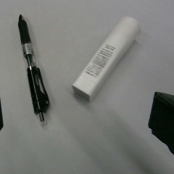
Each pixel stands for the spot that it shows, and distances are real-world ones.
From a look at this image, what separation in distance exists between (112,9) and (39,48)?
0.102 m

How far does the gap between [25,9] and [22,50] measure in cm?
8.0

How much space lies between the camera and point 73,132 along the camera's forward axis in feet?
0.448

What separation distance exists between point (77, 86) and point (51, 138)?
0.050 m

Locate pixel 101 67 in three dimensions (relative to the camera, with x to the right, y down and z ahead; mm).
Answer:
(12, -17, 140)

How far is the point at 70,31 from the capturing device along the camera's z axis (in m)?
0.187

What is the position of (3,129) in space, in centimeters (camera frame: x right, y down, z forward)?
(-7.9, 4.0, 13.8)

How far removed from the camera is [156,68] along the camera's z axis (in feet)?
0.531

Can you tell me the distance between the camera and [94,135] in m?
0.136

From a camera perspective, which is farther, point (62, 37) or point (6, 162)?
point (62, 37)

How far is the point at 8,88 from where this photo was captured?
6.16 inches

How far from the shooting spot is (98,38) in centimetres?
18.0

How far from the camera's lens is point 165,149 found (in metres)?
0.131

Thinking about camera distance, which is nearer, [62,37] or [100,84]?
[100,84]

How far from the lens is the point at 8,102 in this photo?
14.9 cm

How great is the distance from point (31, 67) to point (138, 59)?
10.7 centimetres

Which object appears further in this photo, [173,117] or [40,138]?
[40,138]

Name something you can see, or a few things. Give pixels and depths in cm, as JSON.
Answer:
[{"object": "pen", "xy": [32, 80], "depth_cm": 14.8}]
